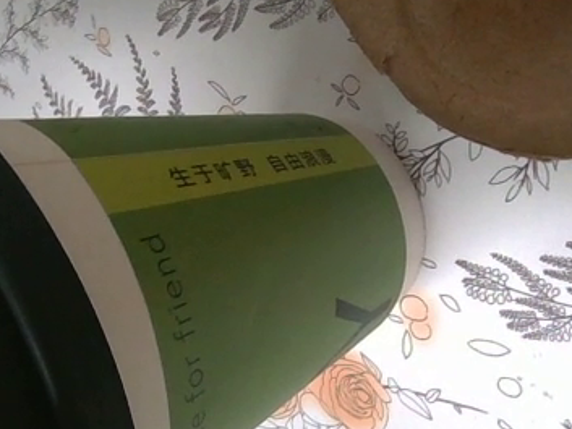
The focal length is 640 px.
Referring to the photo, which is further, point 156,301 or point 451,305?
point 451,305

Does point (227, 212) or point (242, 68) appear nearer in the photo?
point (227, 212)

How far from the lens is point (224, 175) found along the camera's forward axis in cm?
11.8

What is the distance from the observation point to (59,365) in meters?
0.08

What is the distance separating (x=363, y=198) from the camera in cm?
14.6

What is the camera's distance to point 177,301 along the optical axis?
0.322 ft

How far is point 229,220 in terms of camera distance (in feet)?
0.37

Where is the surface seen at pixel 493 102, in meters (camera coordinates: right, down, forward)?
(0.034, -0.018, 0.105)

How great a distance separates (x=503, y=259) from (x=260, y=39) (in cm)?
9.7

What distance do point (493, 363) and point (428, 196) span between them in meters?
0.05

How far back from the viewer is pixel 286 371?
0.400 ft

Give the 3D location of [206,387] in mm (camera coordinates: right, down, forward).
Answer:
(-13, 28, 101)

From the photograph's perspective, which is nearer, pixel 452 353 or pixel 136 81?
pixel 452 353

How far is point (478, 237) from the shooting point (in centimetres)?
15.9

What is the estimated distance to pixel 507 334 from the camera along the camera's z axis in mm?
159

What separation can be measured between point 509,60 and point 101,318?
0.08 meters

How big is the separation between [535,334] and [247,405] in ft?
0.26

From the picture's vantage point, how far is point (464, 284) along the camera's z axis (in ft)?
0.54

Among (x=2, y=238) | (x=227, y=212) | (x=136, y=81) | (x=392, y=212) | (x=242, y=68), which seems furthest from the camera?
(x=136, y=81)

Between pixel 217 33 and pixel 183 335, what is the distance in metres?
0.13

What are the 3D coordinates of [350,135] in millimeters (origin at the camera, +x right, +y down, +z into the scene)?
(16, -20, 162)

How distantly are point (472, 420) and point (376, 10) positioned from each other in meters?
0.12

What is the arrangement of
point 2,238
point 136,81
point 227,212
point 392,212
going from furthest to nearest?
point 136,81
point 392,212
point 227,212
point 2,238
